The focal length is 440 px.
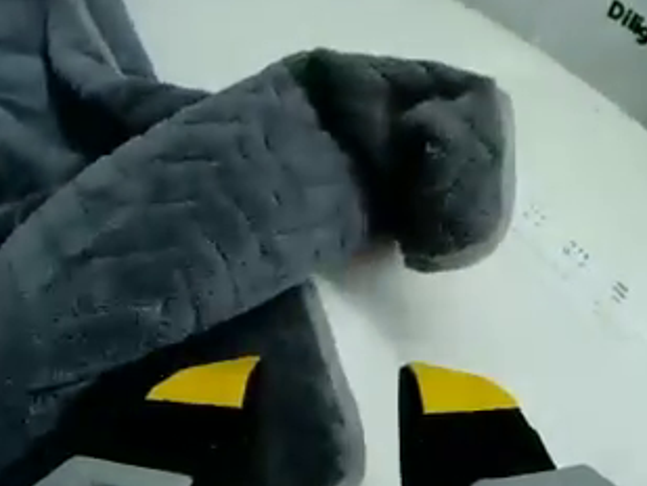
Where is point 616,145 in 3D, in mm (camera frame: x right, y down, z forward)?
(401, -114, 499)

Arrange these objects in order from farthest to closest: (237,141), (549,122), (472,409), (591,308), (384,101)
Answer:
(549,122) > (591,308) > (384,101) > (237,141) > (472,409)

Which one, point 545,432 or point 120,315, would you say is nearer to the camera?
point 120,315

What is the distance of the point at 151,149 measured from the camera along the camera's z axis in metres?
0.130

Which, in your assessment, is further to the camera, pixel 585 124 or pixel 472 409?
pixel 585 124

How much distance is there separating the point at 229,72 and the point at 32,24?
16.5 centimetres

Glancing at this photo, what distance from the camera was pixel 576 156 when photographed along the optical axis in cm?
41.0

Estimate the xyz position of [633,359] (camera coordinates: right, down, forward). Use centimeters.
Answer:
(18.7, 8.1, 21.8)

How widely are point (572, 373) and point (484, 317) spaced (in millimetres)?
60

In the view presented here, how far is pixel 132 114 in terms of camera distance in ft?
0.549

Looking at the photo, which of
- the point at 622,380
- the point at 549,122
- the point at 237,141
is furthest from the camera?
the point at 549,122

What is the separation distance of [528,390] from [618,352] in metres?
0.086

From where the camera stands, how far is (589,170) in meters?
0.394

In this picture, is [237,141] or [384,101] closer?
[237,141]

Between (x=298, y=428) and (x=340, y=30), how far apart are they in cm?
42.1

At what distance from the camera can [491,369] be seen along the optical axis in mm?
189

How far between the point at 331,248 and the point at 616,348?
7.64 inches

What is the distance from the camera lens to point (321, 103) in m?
0.169

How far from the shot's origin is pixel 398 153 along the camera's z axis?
16.8 cm

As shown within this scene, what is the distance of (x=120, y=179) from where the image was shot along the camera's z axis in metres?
0.121

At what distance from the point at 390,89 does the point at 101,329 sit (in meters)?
0.138

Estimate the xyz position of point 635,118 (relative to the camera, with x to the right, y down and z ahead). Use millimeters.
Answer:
(1680, -584, 1879)

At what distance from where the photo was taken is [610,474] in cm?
15.9
